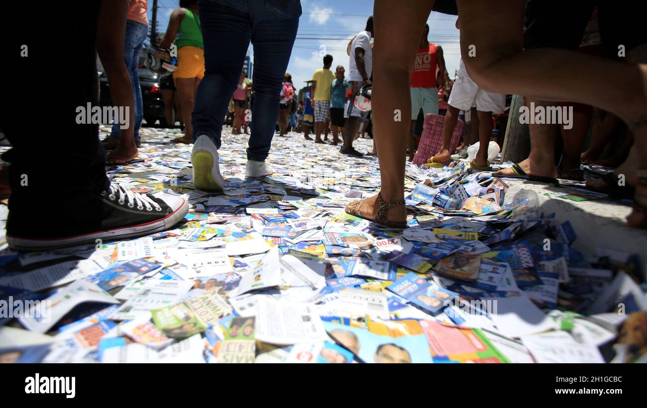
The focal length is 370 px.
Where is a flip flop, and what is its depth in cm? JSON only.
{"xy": [526, 175], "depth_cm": 137.8}
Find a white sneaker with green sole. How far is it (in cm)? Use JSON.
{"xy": [206, 165], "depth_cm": 123.4}
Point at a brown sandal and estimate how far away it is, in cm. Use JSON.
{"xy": [379, 213], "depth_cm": 103.8}
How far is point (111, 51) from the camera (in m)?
1.517
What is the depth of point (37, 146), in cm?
72.0
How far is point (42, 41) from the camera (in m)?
0.691
